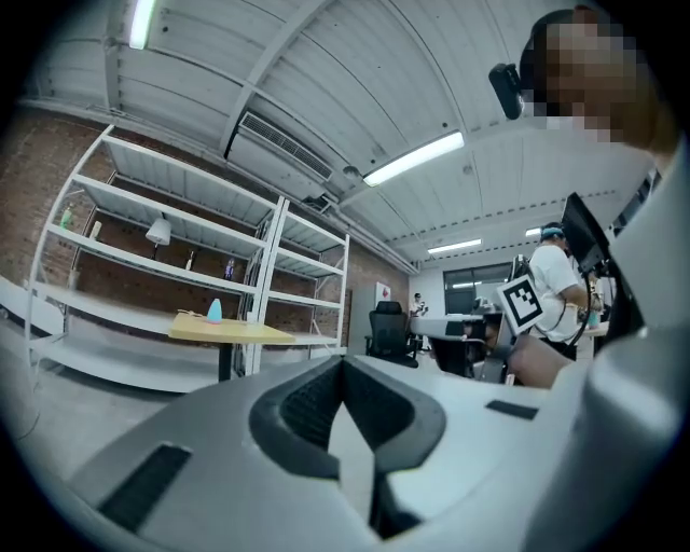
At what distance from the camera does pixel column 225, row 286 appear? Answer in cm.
109.4 centimetres
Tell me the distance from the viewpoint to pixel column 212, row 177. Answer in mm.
1052 millimetres
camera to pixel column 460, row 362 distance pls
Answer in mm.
197 millimetres
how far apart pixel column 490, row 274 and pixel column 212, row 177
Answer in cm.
607.6 centimetres
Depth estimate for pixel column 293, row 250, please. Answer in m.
2.301 metres
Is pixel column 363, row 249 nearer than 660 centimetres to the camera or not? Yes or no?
yes
